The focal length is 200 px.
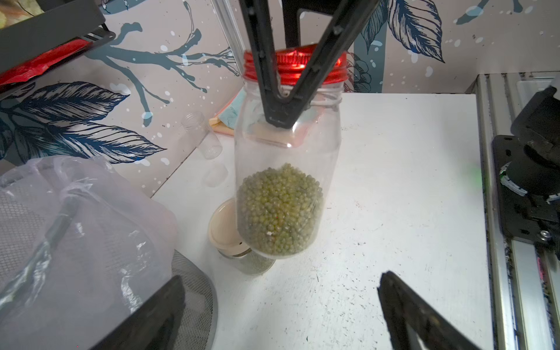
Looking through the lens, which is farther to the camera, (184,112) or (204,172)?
(184,112)

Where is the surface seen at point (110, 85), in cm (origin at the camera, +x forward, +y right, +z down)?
(48.3, -41.3, -19.8)

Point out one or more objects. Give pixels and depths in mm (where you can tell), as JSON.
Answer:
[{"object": "red-lidded jar", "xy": [288, 152]}, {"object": "beige-lidded jar", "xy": [229, 229], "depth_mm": 282}, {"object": "counter", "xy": [394, 181], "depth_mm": 385}]

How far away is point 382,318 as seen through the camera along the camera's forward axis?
0.875ft

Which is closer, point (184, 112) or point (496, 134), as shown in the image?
point (496, 134)

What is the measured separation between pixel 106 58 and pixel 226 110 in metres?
0.31

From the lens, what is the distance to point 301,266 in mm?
336

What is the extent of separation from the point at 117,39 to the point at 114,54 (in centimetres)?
3.5

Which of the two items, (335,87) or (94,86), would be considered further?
(94,86)

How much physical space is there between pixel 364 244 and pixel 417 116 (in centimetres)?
33.6

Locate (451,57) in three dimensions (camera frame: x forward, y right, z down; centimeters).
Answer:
(50.0, 44.0, -27.1)

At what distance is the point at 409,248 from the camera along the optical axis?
30.9 cm

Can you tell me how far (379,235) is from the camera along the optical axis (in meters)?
0.33

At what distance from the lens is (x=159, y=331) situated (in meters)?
0.08

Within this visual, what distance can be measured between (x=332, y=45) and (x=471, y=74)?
66.6 centimetres

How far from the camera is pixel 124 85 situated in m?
0.51

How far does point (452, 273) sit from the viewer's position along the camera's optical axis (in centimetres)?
27.6

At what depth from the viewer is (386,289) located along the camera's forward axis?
87mm
